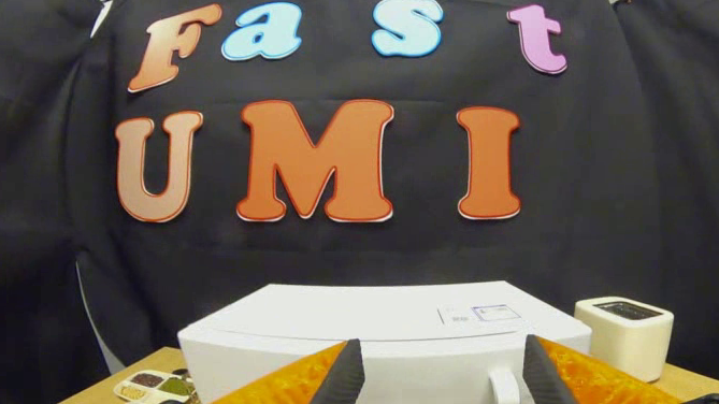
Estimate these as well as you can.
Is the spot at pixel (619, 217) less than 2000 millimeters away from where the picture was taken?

Yes

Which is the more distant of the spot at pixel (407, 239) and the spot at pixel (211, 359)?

The spot at pixel (407, 239)

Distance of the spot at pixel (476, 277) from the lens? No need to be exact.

758 millimeters

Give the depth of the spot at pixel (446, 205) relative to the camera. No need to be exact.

770 millimeters

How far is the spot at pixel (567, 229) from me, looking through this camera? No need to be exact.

744 millimeters

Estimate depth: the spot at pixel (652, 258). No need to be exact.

696 millimeters

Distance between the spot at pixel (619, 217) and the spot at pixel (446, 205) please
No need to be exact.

493 millimeters

